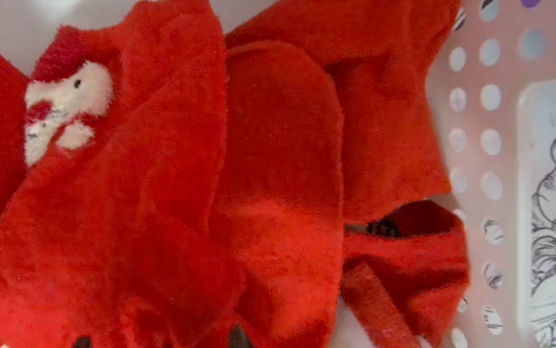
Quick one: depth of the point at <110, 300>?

4.1 in

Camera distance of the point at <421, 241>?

6.9 in

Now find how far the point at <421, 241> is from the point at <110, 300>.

4.6 in

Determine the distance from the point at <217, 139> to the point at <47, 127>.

2.6 in

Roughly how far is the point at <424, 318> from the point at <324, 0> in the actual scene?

4.3 in

